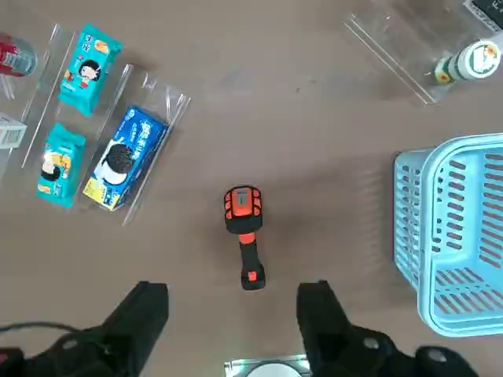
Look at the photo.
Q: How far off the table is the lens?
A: The camera is at 602 mm.
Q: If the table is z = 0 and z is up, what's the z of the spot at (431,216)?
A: Its height is 179 mm.
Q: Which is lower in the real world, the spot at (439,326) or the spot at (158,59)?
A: The spot at (158,59) is lower.
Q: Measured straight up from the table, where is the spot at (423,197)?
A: Its height is 169 mm.
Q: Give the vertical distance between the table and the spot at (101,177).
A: It's 84 mm up.
